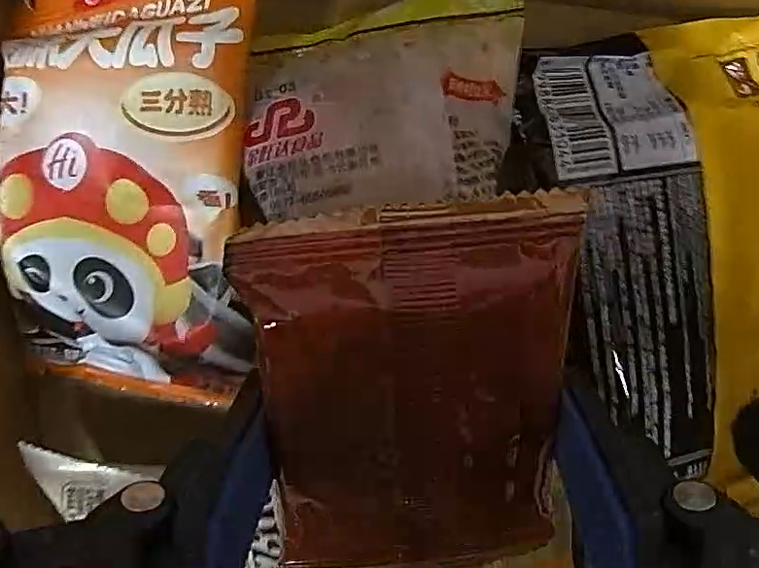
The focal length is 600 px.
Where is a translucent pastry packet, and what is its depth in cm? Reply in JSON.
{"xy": [380, 109], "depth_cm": 13.4}
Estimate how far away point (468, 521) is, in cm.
11.1
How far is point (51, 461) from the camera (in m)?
0.127
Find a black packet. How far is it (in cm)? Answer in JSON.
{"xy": [632, 226], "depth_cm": 15.7}
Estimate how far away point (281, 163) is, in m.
0.130
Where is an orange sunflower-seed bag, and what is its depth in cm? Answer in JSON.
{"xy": [119, 165], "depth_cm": 12.4}
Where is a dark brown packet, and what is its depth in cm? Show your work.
Position in the image: (410, 370)
Edge pixels: (264, 412), (562, 368)
Size in the image = sqrt((562 - 264)**2 + (412 - 368)**2) = 301 px
Actual size ~ 5.5 cm
Distance = focal length * actual size / size in the image = 600 * 5.5 / 301 = 11.0 cm
